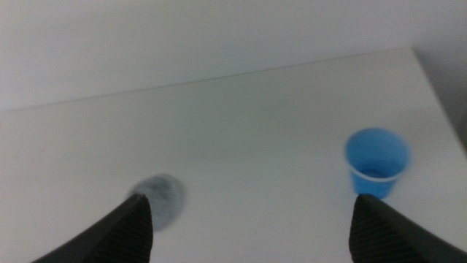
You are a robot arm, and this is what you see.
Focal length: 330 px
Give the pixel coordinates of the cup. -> (x=377, y=162)
